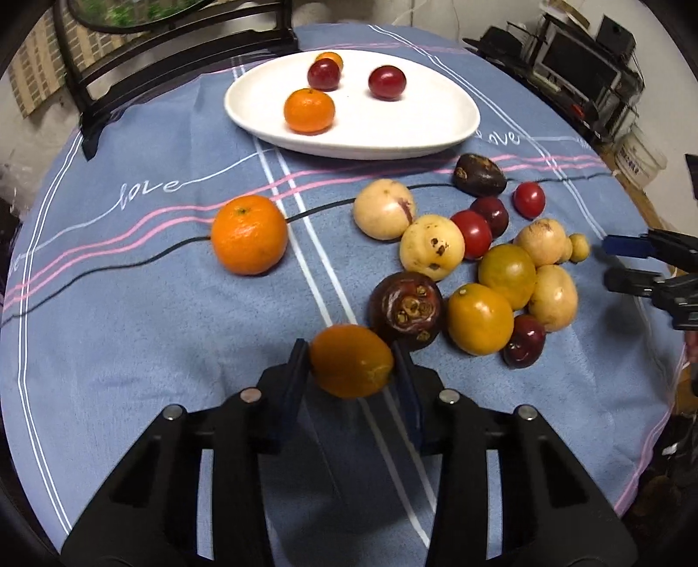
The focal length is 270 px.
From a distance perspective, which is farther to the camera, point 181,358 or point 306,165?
point 306,165

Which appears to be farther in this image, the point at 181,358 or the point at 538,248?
the point at 538,248

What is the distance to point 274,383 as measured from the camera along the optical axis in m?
0.086

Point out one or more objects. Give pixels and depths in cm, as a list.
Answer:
- blue tablecloth [130,349]: 12.0 cm
- small orange fruit [351,360]: 10.4 cm
- white plate [436,127]: 22.8 cm
- dark fruit [406,311]: 13.2 cm

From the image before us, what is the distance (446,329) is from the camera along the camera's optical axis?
0.147m

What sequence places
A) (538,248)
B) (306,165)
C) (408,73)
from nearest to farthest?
(538,248) → (306,165) → (408,73)

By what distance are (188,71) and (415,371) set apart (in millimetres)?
473

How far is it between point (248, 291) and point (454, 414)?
0.126 metres

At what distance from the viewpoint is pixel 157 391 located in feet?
0.368

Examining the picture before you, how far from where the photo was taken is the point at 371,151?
165 millimetres

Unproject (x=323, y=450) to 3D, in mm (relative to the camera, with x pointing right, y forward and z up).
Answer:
(-13, 111, -86)

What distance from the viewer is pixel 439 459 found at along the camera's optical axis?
0.365 ft

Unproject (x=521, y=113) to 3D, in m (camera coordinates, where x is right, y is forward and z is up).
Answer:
(0.257, 0.280, 0.242)

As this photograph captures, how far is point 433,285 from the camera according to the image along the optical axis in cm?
14.0

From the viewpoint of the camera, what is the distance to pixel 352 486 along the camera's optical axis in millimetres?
103

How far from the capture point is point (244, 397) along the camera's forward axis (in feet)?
0.245

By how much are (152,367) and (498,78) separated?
610 millimetres

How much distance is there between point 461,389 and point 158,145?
0.337 meters
